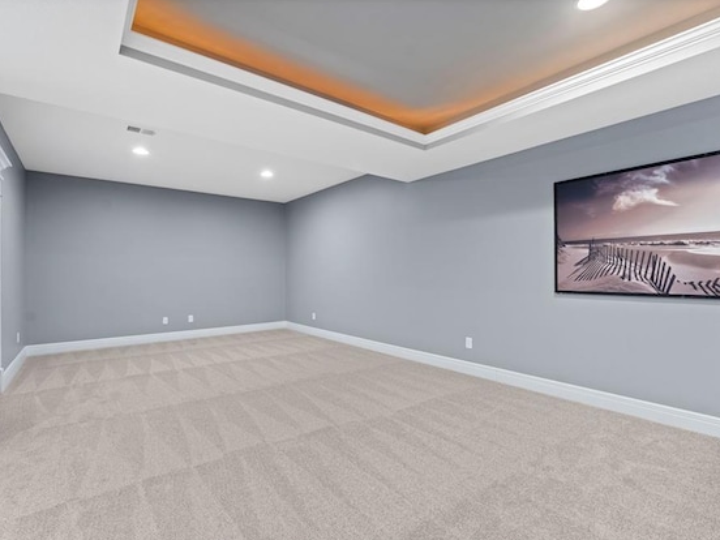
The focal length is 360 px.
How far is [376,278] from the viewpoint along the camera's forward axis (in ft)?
18.6

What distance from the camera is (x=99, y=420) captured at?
292 cm

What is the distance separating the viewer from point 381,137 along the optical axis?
3.51 meters

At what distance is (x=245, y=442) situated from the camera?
2.58m

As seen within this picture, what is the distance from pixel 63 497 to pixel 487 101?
4.21m

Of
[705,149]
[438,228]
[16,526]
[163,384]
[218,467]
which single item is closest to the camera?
[16,526]

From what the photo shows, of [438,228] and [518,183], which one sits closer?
[518,183]

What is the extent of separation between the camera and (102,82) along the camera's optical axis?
2.46 m

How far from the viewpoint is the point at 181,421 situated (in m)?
2.92

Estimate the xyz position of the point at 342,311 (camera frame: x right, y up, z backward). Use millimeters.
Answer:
(-316, -713, -6286)

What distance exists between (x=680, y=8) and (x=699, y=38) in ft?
0.76

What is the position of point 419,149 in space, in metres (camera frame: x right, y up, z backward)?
(0.61, 1.26, -3.81)

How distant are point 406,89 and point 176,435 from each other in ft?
11.0

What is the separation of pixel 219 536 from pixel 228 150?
404 cm

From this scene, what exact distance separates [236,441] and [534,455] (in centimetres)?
206

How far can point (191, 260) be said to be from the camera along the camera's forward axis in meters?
6.62

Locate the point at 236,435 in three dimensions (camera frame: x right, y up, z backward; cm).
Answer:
(-93, -124, -270)

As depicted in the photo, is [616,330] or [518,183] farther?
[518,183]

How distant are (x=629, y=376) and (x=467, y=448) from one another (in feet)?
5.62

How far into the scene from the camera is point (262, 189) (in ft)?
21.5

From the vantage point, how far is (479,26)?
7.71 ft

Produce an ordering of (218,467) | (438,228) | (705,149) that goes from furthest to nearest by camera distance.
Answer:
(438,228) → (705,149) → (218,467)
